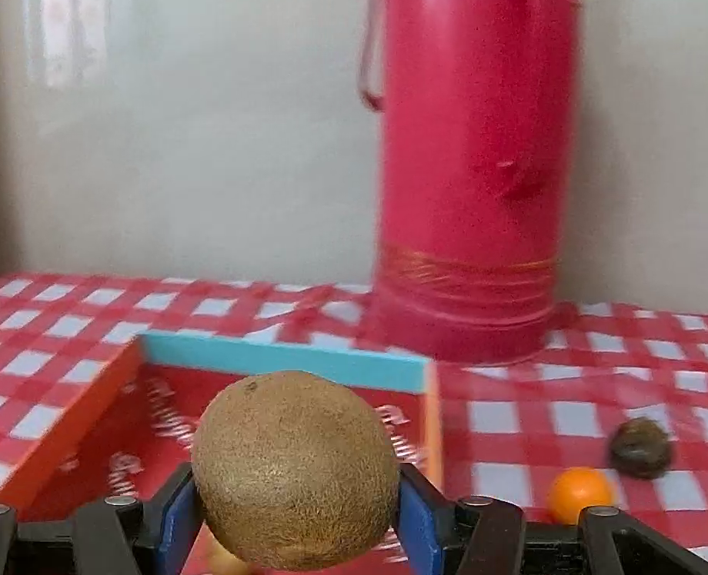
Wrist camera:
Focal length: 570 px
How far do you reckon the open red box at column 82, row 413 is from the brown kiwi at column 295, row 470? Report lengths in mm.
184 mm
How far from the camera would you say the open red box at column 82, row 413 is? Report lengths in mm.
250 mm
If I'm looking through this camera, how far away is the tall red thermos at column 475, row 113? Report lengths in mm.
344 mm
Find the depth of the dark wrinkled fruit at column 639, row 448. Report lengths in mm.
290 mm
Say which is more distant from the camera: the brown kiwi at column 295, row 470 or the spot at column 676, row 179.
the spot at column 676, row 179
Please report the distance between the lens and the spot at column 568, row 327. Report lengths in mm.
465 mm
Give me the depth of the spot at column 663, row 412. Report lengths in mm.
348 mm
